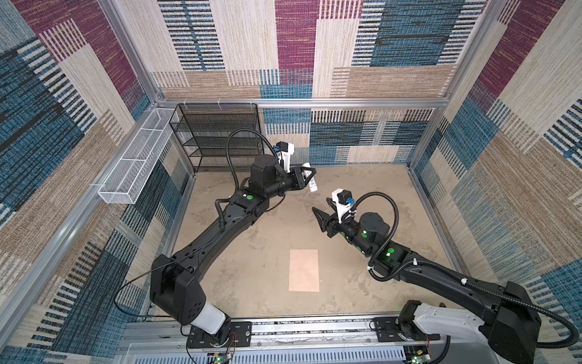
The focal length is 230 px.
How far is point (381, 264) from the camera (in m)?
0.563
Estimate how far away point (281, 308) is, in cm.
79.8
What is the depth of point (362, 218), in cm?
56.2
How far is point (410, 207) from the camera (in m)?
1.062
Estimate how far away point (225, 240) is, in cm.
59.1
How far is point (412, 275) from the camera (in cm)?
53.2
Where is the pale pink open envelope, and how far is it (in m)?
(303, 272), 0.882 m
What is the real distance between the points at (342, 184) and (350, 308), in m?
0.563
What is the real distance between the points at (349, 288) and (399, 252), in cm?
34.3
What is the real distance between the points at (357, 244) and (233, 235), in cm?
32.2
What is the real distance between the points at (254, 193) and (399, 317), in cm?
55.7
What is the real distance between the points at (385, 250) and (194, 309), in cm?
45.8
